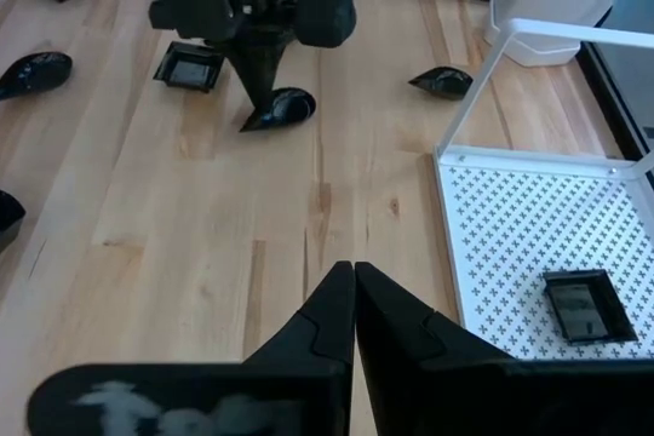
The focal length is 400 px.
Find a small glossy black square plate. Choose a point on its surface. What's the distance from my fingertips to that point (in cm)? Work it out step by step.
Where the fingertips would meet: pixel (362, 285), depth ≈ 10.9 cm
Small glossy black square plate: pixel (581, 292), depth ≈ 33.8 cm
Ahead = object depth - fingertip depth = 33.8 - 10.9 = 22.9 cm
Right of the fingertips ≈ 21.3 cm
Down from the fingertips ≈ 4.6 cm
Distance = √(ahead² + right² + down²) = √(22.9² + 21.3² + 4.6²) = 31.6 cm
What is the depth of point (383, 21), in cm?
52.0
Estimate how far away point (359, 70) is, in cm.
46.3
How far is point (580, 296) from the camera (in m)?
0.34
